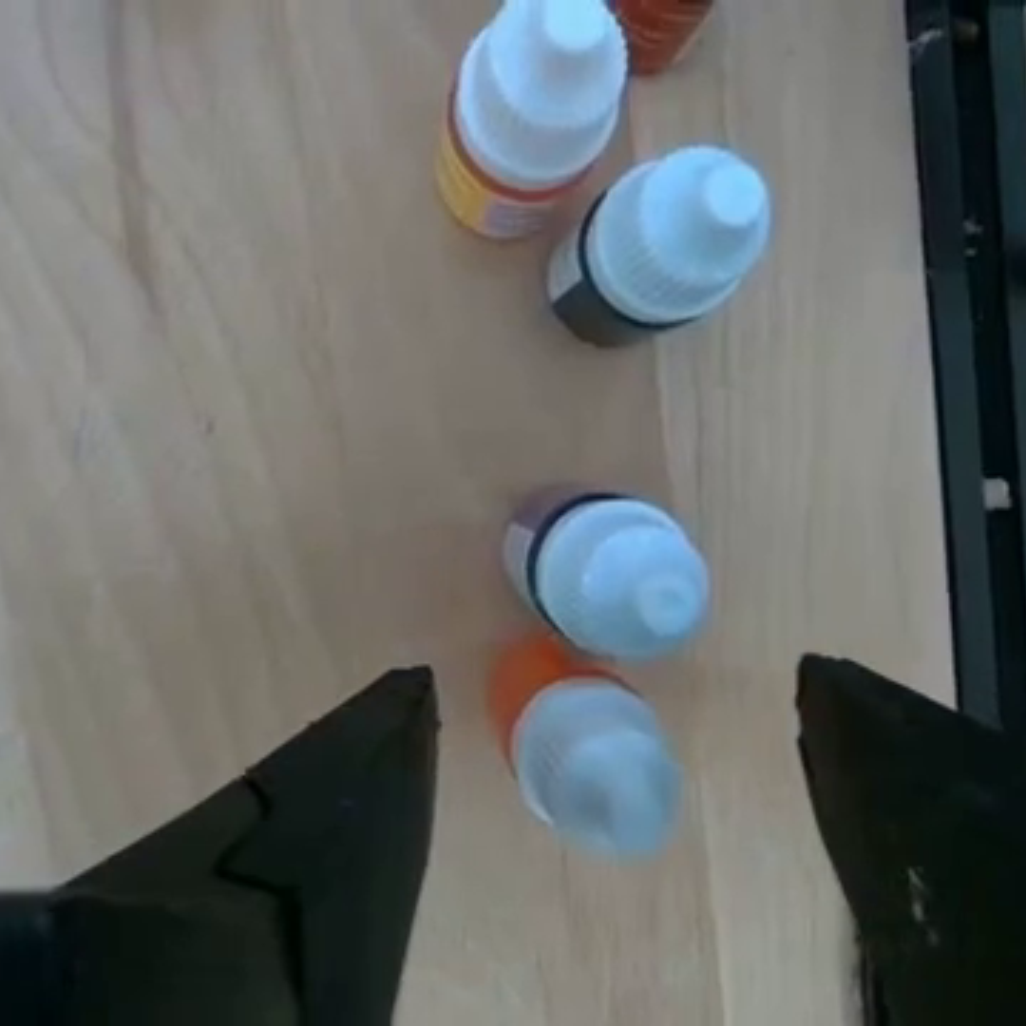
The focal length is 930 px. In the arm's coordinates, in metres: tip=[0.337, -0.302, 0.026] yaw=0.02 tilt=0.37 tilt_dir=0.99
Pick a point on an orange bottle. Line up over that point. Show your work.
Orange bottle: pixel (585, 748)
Going straight down, the gripper lands at: (611, 684)
Gap right in the picture ≈ -0.007 m
Gap up in the picture ≈ -0.004 m
Picture right, in the arm's axes = (cos(yaw), sin(yaw)) = (cos(0.02), sin(0.02)) = (1.000, 0.020)
Picture up, in the arm's axes = (-sin(yaw), cos(yaw)) = (-0.020, 1.000)
Move = gap right · picture right + gap up · picture up = -0.007 · (1.000, 0.020) + (-0.004) · (-0.020, 1.000) = (-0.007, -0.004) m
Goal = tip + move = (0.337, -0.302) + (-0.007, -0.004) = (0.330, -0.306) m
Length of the move = √((-0.007)² + (-0.004)²) = 0.008 m
Lined up before moving (within 0.02 m)? 0.008 < 0.02, so yes
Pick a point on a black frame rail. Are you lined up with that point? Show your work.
Black frame rail: pixel (990, 428)
Going straight down, the gripper lands at: (611, 684)
Gap right in the picture ≈ 0.071 m
Gap up in the picture ≈ 0.033 m
Picture right, in the arm's axes = (cos(yaw), sin(yaw)) = (cos(0.02), sin(0.02)) = (1.000, 0.020)
Picture up, in the arm's axes = (-sin(yaw), cos(yaw)) = (-0.020, 1.000)
Move = gap right · picture right + gap up · picture up = 0.071 · (1.000, 0.020) + 0.033 · (-0.020, 1.000) = (0.070, 0.034) m
Goal = tip + move = (0.337, -0.302) + (0.070, 0.034) = (0.407, -0.268) m
Length of the move = √(0.070² + 0.034²) = 0.078 m
Lined up (within 0.02 m)? 0.078 ≥ 0.02, so no
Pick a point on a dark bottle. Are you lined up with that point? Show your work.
Dark bottle: pixel (654, 240)
Going straight down, the gripper lands at: (611, 684)
Gap right in the picture ≈ -0.001 m
Gap up in the picture ≈ 0.048 m
Picture right, in the arm's axes = (cos(yaw), sin(yaw)) = (cos(0.02), sin(0.02)) = (1.000, 0.020)
Picture up, in the arm's axes = (-sin(yaw), cos(yaw)) = (-0.020, 1.000)
Move = gap right · picture right + gap up · picture up = -0.001 · (1.000, 0.020) + 0.048 · (-0.020, 1.000) = (-0.002, 0.048) m
Goal = tip + move = (0.337, -0.302) + (-0.002, 0.048) = (0.335, -0.254) m
Length of the move = √((-0.002)² + 0.048²) = 0.048 m
Lined up (within 0.02 m)? 0.048 ≥ 0.02, so no
